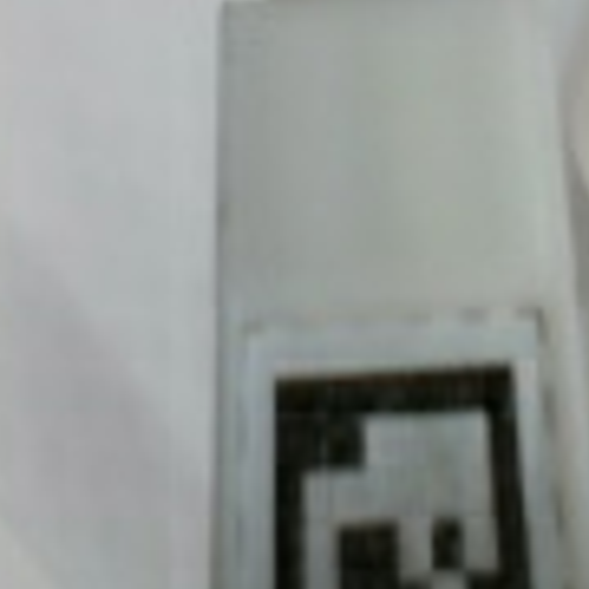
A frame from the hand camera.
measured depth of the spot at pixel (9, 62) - 0.214 m.
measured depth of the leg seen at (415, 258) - 0.083 m.
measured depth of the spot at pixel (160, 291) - 0.228 m.
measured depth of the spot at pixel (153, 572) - 0.240 m.
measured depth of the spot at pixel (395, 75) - 0.088 m.
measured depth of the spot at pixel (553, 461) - 0.079 m.
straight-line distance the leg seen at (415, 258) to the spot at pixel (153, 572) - 0.167 m.
